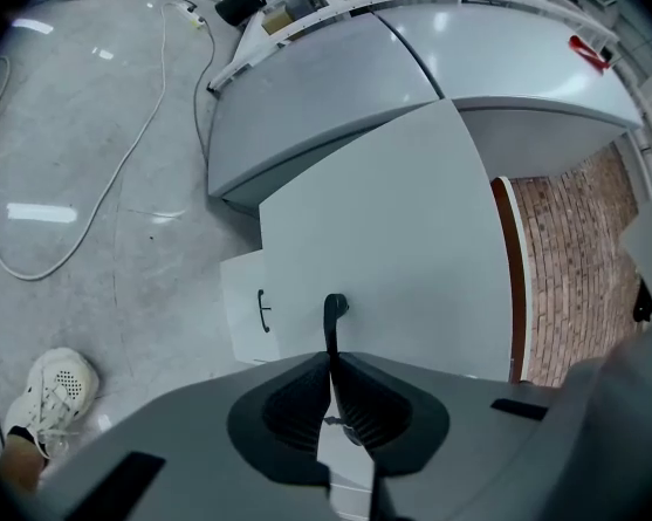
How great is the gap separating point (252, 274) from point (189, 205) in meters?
0.317

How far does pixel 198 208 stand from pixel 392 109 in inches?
24.22

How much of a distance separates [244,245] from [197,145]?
0.421 metres

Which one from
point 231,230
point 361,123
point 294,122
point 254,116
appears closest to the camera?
point 361,123

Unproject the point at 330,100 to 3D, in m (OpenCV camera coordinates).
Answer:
(0.005, -0.362, 0.320)

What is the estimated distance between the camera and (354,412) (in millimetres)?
81

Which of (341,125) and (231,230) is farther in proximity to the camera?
(231,230)

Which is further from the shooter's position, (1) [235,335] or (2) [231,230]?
(2) [231,230]

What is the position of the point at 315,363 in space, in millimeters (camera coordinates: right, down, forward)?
(-6, 57, 90)

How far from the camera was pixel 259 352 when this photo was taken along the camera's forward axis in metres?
0.474

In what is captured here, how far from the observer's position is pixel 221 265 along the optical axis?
546 millimetres

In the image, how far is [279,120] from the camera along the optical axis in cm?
38.2

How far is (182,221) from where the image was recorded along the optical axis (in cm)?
46.1

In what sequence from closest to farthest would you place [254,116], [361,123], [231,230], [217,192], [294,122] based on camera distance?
[361,123] → [294,122] → [254,116] → [217,192] → [231,230]

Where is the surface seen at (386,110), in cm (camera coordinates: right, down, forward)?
(11.7, -30.3, 28.2)

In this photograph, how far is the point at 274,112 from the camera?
0.390 meters

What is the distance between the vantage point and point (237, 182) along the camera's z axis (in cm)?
46.6

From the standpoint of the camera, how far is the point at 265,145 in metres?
0.398

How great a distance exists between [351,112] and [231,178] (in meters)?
0.358

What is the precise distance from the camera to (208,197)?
1.799 feet

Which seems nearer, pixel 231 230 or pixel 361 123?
pixel 361 123

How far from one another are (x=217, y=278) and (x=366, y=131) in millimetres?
599

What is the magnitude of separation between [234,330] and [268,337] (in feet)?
0.488
